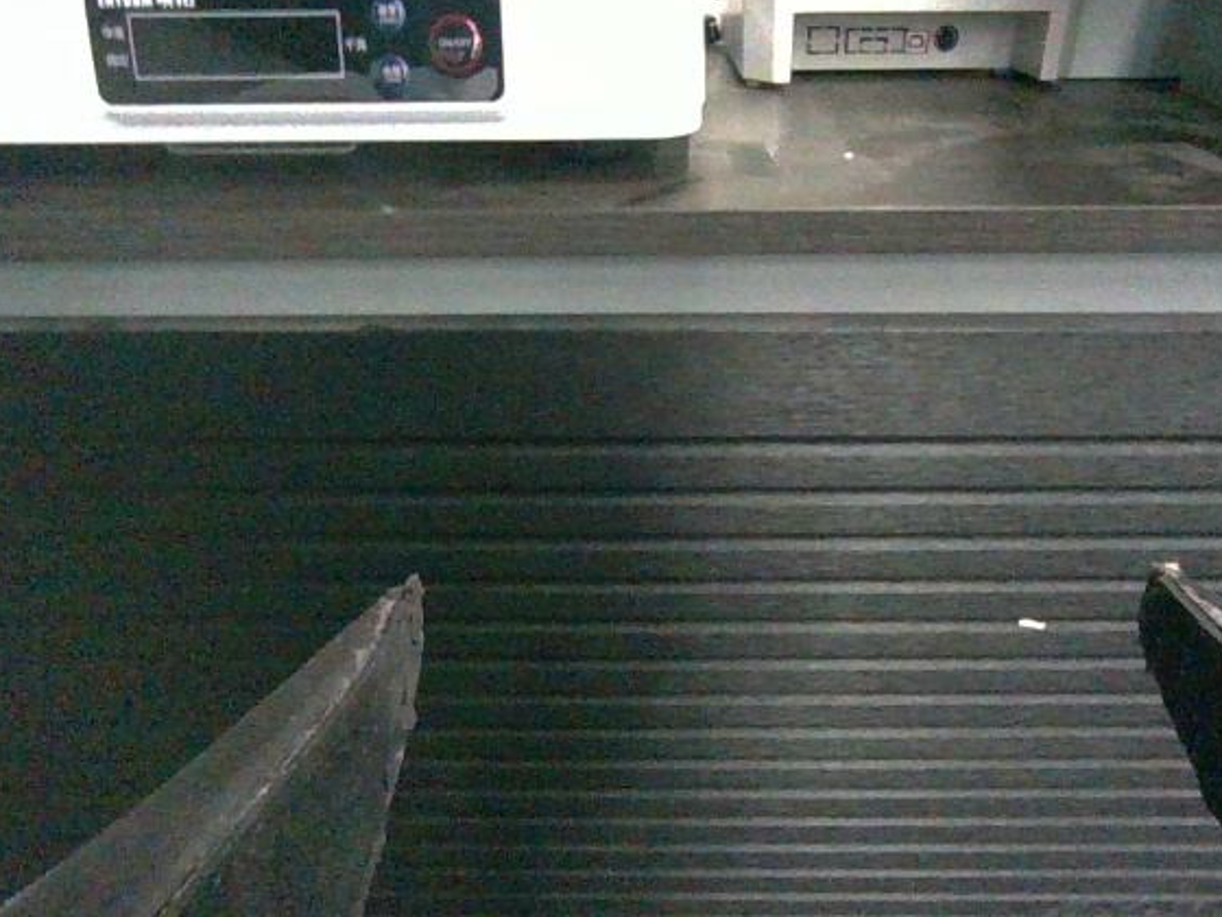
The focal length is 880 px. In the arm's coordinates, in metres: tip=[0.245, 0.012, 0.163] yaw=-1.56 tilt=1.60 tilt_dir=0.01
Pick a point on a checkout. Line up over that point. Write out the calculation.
Checkout: at (849, 197)
Spot straight below the gripper: (760, 739)
Error right in the picture ≈ 0.042 m
Error up in the picture ≈ 0.223 m
Picture right, in the arm's axes = (cos(yaw), sin(yaw)) = (cos(-1.56), sin(-1.56)) = (0.011, -1.000)
Picture up, in the arm's axes = (-sin(yaw), cos(yaw)) = (1.000, 0.011)
Move = error right × picture right + error up × picture up = 0.042 × (0.011, -1.000) + 0.223 × (1.000, 0.011) = (0.223, -0.040) m
New position = tip + move = (0.245, 0.012) + (0.223, -0.040) = (0.468, -0.028) m
Distance to move = √(0.223² + (-0.040)²) = 0.227 m
Lined up before moving (within 0.02 m)? 0.227 ≥ 0.02, so no
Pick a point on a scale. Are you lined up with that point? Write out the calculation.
Scale: at (568, 53)
Spot straight below the gripper: (760, 739)
Error right in the picture ≈ -0.052 m
Error up in the picture ≈ 0.227 m
Picture right, in the arm's axes = (cos(yaw), sin(yaw)) = (cos(-1.56), sin(-1.56)) = (0.011, -1.000)
Picture up, in the arm's axes = (-sin(yaw), cos(yaw)) = (1.000, 0.011)
Move = error right × picture right + error up × picture up = -0.052 × (0.011, -1.000) + 0.227 × (1.000, 0.011) = (0.226, 0.054) m
New position = tip + move = (0.245, 0.012) + (0.226, 0.054) = (0.471, 0.066) m
Distance to move = √(0.226² + 0.054²) = 0.232 m
Lined up (within 0.02 m)? 0.232 ≥ 0.02, so no
